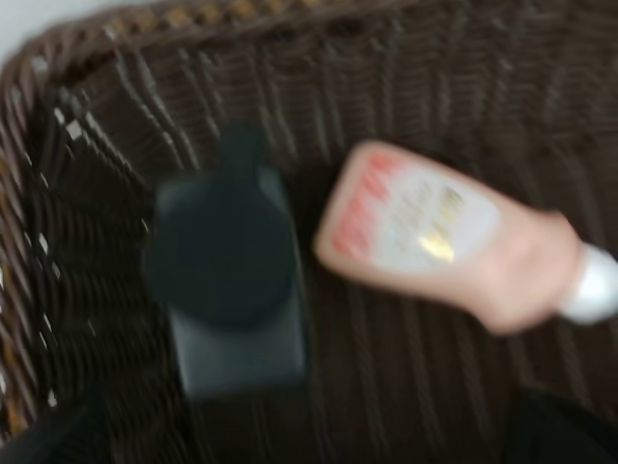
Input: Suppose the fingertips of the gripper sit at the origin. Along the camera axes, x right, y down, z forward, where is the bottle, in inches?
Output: [1.4, -1.5, 3.3]
